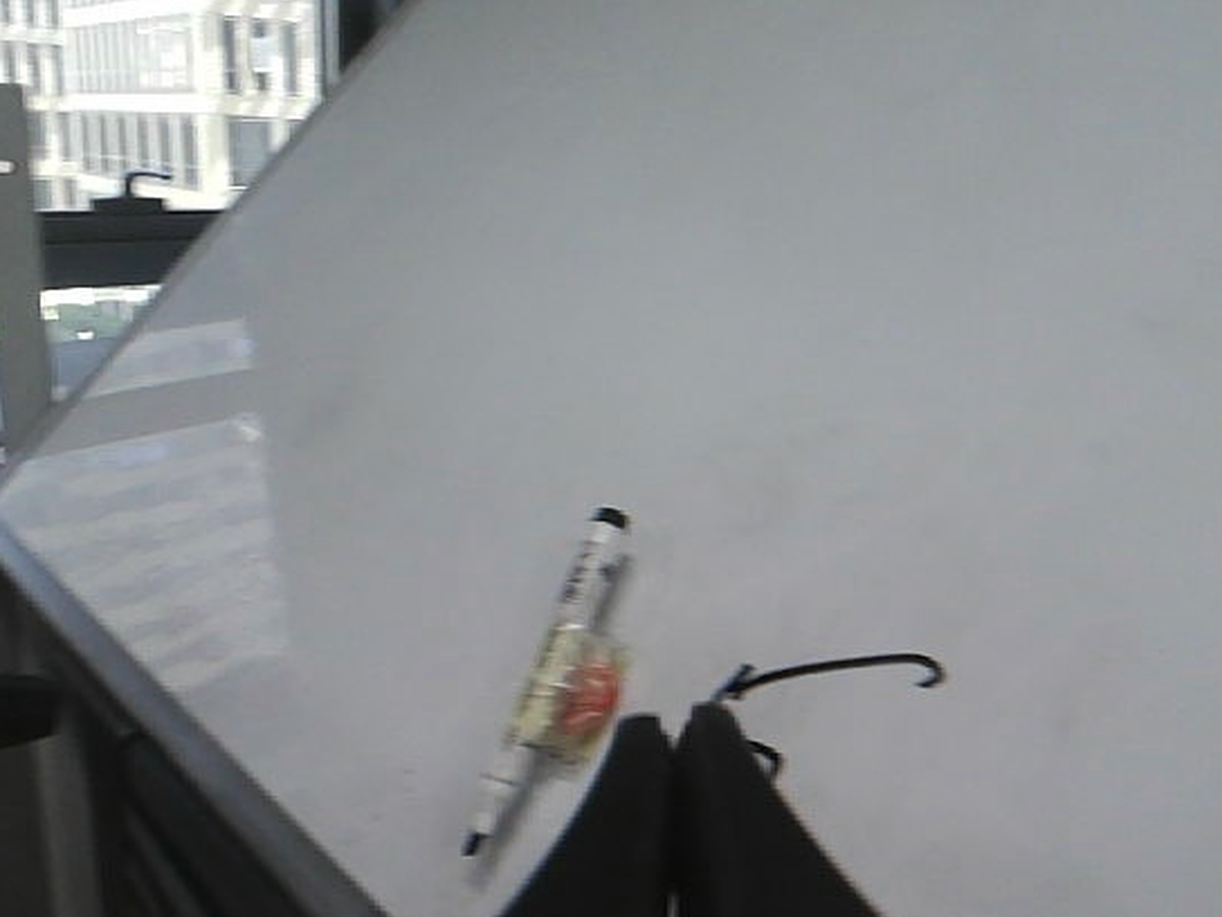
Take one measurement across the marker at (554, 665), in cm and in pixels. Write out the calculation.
Physical size ≈ 13.3 cm
Edge pixels: (477, 850), (618, 512)
Size in pixels = √((618 − 477)² + (850 − 512)²) = 366 px
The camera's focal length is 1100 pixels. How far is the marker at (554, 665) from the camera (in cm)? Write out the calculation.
Depth = focal length × physical size ÷ size in pixels = 1100 × 13.3 ÷ 366 = 40.0 cm
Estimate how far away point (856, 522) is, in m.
0.386
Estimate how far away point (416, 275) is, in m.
0.647
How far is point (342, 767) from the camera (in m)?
0.456
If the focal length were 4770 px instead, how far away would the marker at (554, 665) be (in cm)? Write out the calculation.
Depth = focal length × physical size ÷ size in pixels = 4770 × 13.3 ÷ 366 = 173.3 cm
